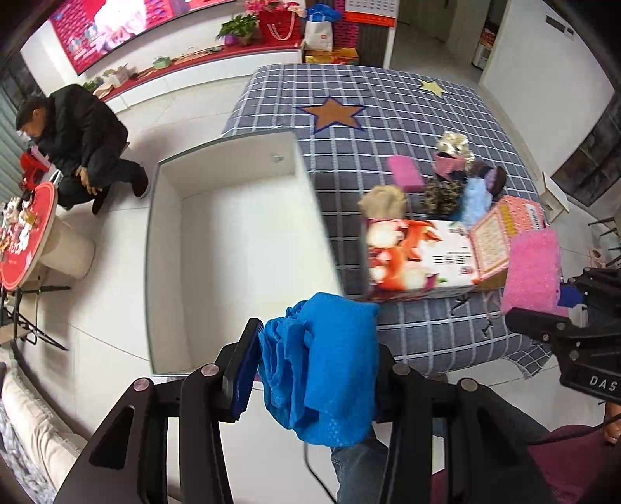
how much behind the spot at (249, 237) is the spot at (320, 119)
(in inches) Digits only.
3.6
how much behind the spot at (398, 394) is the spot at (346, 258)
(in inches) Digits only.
10.2
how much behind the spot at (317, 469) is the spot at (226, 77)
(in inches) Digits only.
27.4
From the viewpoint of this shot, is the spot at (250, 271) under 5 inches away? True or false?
False
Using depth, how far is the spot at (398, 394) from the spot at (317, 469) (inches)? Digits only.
36.7
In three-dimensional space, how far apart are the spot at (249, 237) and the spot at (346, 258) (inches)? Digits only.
5.6
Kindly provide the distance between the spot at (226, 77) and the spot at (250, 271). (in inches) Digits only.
73.3
